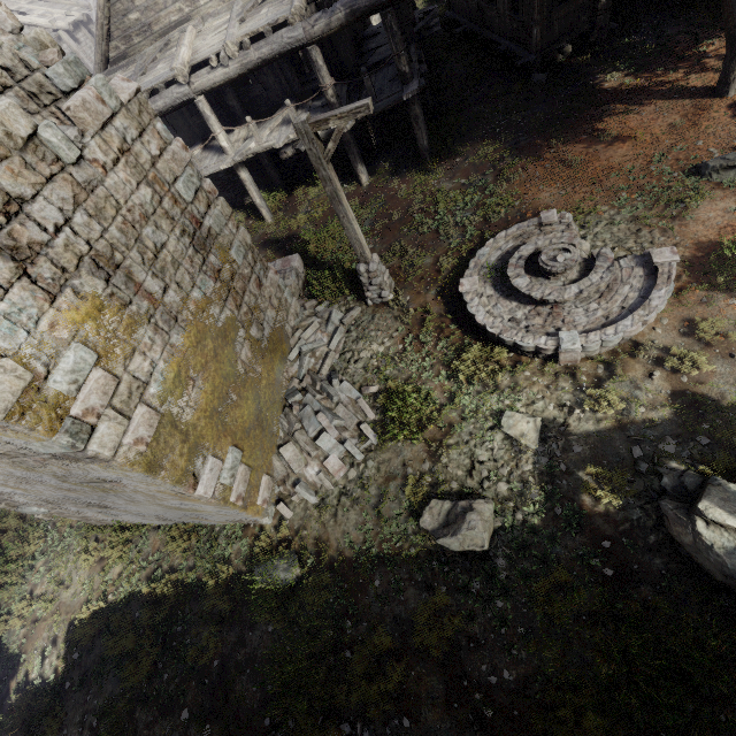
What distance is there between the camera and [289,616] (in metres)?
6.90

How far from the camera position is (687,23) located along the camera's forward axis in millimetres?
11531

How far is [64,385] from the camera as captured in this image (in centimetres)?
473

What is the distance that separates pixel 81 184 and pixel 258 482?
20.1 feet

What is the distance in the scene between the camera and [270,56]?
1121cm

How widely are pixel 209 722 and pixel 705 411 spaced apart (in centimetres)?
1038

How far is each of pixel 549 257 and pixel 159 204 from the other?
25.7 feet

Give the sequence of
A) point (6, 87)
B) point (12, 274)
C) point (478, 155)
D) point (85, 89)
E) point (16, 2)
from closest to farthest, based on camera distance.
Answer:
point (12, 274) → point (85, 89) → point (6, 87) → point (478, 155) → point (16, 2)

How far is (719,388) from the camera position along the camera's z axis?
6.32 m

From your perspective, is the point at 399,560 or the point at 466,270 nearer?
the point at 399,560

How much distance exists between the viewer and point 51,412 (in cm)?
457

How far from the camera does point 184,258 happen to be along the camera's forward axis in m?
7.01

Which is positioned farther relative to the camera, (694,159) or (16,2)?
(16,2)

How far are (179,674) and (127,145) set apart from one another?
9.99 meters

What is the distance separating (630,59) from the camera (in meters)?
11.7

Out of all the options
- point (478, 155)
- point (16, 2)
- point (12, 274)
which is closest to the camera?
point (12, 274)

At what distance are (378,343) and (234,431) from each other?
425 cm

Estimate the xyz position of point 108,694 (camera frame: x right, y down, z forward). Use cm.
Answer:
(-550, 692, 781)

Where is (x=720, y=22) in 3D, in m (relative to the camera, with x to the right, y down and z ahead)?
(10.39, -10.18, 10.84)

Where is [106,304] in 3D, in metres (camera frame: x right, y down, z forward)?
(-3.87, -0.94, 5.45)

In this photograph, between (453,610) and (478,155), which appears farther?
(478,155)

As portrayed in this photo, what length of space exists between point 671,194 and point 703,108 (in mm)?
3258

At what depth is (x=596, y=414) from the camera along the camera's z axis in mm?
6852
